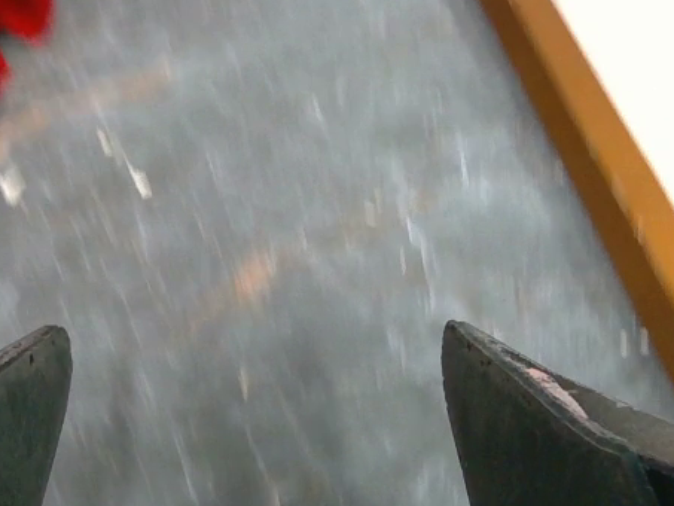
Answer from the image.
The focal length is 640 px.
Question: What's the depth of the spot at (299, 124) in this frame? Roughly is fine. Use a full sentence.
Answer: The range from the camera to the spot at (299, 124) is 26 cm.

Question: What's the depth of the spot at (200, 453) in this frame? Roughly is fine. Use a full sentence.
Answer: The range from the camera to the spot at (200, 453) is 19 cm.

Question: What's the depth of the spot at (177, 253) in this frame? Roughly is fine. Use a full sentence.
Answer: The range from the camera to the spot at (177, 253) is 22 cm.

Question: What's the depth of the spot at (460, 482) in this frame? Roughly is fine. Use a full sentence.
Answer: The range from the camera to the spot at (460, 482) is 19 cm.

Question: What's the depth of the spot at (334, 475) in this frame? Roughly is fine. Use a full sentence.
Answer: The range from the camera to the spot at (334, 475) is 19 cm.

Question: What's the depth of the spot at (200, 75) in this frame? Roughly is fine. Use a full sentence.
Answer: The range from the camera to the spot at (200, 75) is 26 cm.

